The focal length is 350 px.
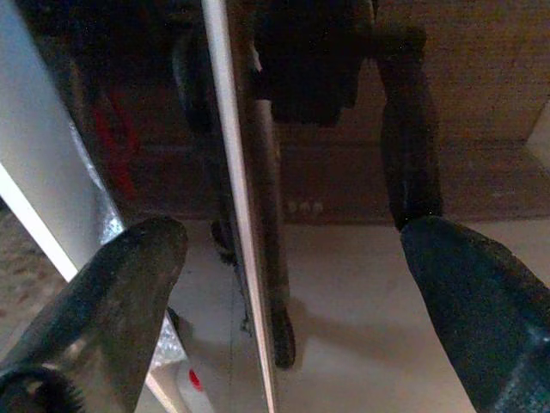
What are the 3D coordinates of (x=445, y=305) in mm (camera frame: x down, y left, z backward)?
(24, -39, -80)

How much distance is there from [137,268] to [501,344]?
0.071m

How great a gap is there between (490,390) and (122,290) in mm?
71

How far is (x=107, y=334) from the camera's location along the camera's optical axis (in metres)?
0.060

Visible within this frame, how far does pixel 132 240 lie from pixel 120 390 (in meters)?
0.029

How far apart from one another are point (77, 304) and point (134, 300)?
12 mm

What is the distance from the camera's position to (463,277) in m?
0.074

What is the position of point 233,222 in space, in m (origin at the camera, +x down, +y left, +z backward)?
(0.006, 0.013, -0.111)

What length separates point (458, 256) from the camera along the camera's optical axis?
3.00 inches

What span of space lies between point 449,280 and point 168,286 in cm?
6.6

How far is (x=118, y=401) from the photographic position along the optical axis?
2.40 inches

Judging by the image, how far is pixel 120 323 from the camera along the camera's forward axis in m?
0.065

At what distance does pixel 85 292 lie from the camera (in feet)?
0.203

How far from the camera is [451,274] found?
0.078m

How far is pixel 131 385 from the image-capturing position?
0.222 ft

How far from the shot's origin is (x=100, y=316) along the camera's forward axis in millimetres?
59

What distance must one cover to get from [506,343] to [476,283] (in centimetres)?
1.2

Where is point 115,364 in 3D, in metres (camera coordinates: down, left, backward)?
(0.029, 0.029, -0.062)
